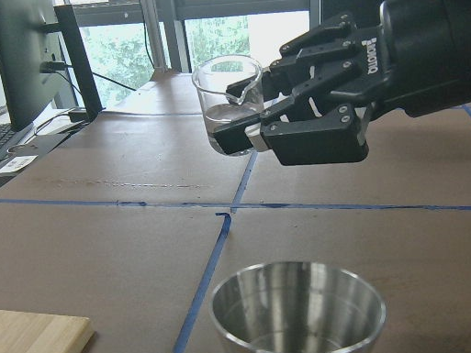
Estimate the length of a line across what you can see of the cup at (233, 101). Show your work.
Real size ~ 4.1 cm
Endpoints: (202, 110), (261, 94)
Size in the image = sqrt((261 - 202)**2 + (110 - 94)**2) = 61 px
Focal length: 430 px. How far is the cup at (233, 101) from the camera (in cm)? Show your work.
Distance = focal length * real size / size in the image = 430 * 4.1 / 61 = 28.9 cm
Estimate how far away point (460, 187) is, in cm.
58.9
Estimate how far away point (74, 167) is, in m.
0.743
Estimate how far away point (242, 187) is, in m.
0.636
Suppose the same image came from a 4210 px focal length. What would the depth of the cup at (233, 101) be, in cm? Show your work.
Distance = focal length * real size / size in the image = 4210 * 4.1 / 61 = 283.0 cm
